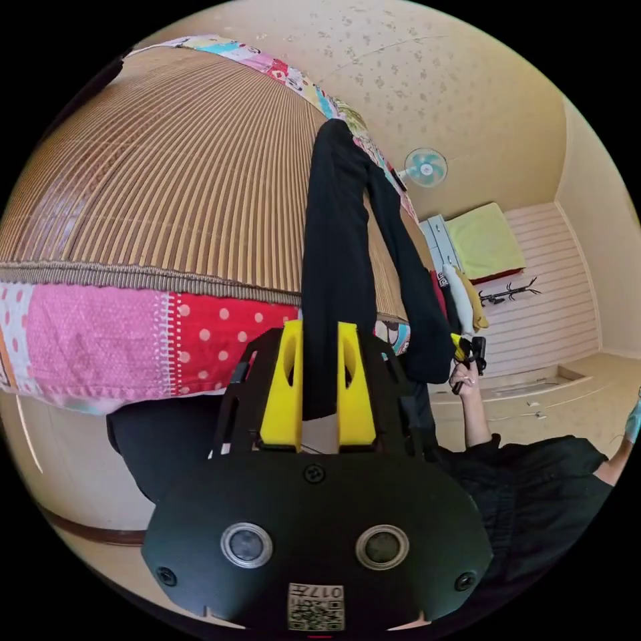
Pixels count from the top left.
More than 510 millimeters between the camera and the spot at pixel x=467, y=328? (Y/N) Y.
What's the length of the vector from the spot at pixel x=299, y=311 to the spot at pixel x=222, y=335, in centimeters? 8.1 centimeters.
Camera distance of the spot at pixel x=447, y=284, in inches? 29.9 inches.
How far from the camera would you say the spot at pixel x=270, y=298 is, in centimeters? 16.3 centimeters.
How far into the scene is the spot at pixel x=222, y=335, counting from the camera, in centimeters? 13.4 centimeters.
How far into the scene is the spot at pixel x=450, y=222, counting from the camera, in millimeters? 1940 millimeters.
